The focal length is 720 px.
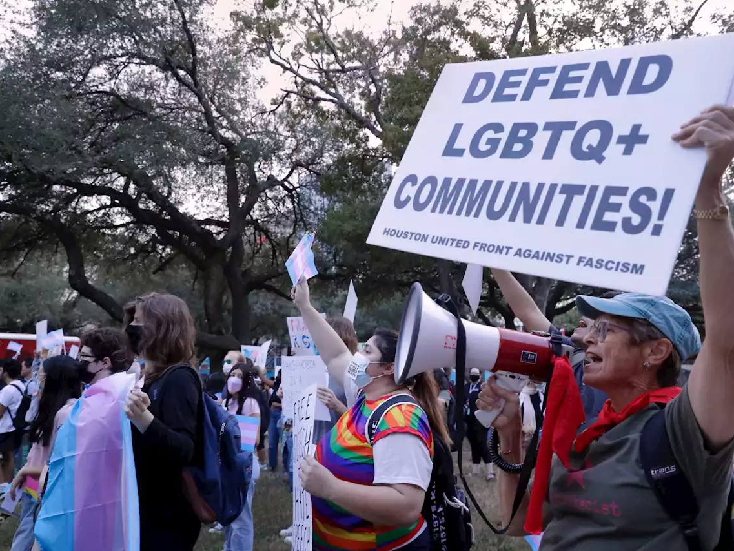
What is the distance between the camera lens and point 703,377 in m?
1.54

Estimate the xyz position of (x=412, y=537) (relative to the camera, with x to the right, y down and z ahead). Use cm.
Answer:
(16, 92, 252)

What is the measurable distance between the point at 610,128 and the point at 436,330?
26.3 inches

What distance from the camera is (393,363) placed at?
2.74m

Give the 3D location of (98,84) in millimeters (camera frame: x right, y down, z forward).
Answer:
(-6621, -4695, 17757)

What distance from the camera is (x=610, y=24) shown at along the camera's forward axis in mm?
15906

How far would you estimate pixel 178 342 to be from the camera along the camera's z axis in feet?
9.92

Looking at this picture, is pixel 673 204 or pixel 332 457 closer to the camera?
pixel 673 204

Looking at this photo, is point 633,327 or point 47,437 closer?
point 633,327

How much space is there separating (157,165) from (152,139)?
24.6 inches

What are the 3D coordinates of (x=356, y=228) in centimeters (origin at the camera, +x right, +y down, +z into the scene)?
(-25, -112, 1736)

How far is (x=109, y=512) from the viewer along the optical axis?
2735 millimetres

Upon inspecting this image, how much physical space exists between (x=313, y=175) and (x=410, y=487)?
61.0 ft

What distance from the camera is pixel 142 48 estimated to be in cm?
1807

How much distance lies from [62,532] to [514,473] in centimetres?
172

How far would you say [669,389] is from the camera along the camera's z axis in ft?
6.11

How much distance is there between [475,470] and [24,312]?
28224 millimetres

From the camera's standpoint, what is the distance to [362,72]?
757 inches

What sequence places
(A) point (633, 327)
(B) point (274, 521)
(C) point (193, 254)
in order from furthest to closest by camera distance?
1. (C) point (193, 254)
2. (B) point (274, 521)
3. (A) point (633, 327)

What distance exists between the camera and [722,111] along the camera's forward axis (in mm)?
1356

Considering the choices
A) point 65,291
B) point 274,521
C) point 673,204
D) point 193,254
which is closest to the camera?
point 673,204

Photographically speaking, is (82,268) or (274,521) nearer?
(274,521)

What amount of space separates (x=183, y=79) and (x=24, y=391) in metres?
12.0
